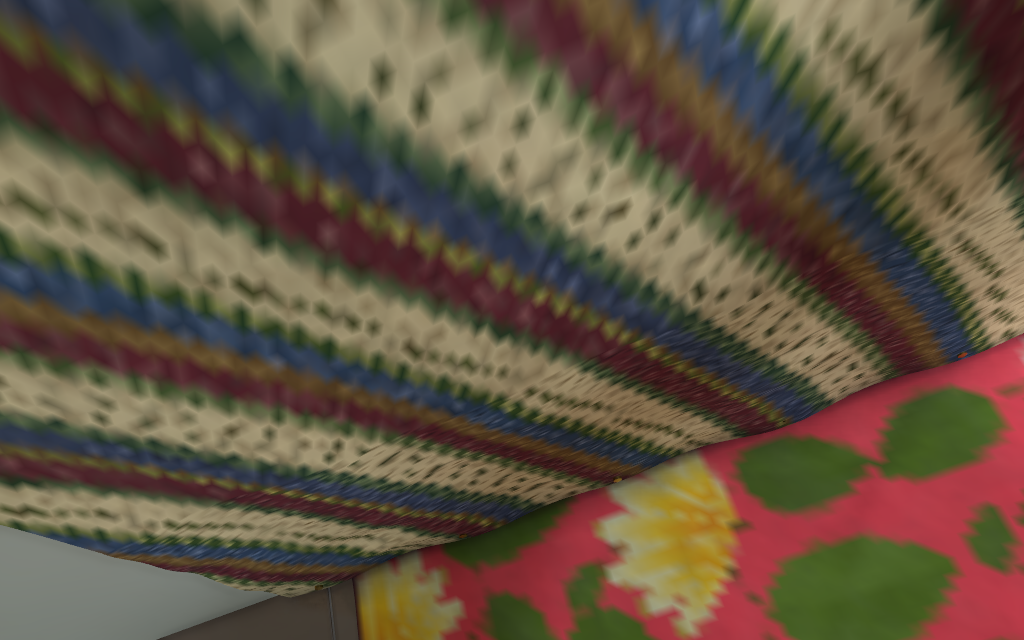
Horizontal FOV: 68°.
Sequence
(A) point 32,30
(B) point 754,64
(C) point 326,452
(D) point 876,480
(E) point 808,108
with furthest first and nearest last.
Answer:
1. (D) point 876,480
2. (C) point 326,452
3. (E) point 808,108
4. (B) point 754,64
5. (A) point 32,30

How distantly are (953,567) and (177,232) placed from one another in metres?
0.727

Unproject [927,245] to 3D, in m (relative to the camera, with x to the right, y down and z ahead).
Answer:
(0.320, -0.057, 0.585)

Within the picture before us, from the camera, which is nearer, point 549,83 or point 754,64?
point 549,83

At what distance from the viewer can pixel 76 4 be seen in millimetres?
281

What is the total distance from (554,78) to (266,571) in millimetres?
657

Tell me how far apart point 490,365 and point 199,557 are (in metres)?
0.388

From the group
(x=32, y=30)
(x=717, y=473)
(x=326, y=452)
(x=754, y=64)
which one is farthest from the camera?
(x=717, y=473)

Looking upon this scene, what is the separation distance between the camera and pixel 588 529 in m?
0.850

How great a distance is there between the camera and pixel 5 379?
45.0cm

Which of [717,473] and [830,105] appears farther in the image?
[717,473]

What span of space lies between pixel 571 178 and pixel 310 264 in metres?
0.154

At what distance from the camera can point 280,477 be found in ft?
2.102

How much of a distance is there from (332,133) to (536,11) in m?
0.110

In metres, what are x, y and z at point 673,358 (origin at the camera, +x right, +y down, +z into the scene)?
(0.136, 0.032, 0.639)

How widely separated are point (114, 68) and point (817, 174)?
39.8 cm

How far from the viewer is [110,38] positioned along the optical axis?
0.970 feet

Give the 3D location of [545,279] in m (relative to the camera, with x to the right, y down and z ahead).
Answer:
(0.022, -0.027, 0.505)

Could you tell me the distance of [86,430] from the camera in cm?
51.6

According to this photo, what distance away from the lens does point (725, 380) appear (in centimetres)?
69.7

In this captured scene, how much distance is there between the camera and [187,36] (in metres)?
0.302

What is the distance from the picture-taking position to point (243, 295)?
44.3 centimetres

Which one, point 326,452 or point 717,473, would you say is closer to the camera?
point 326,452
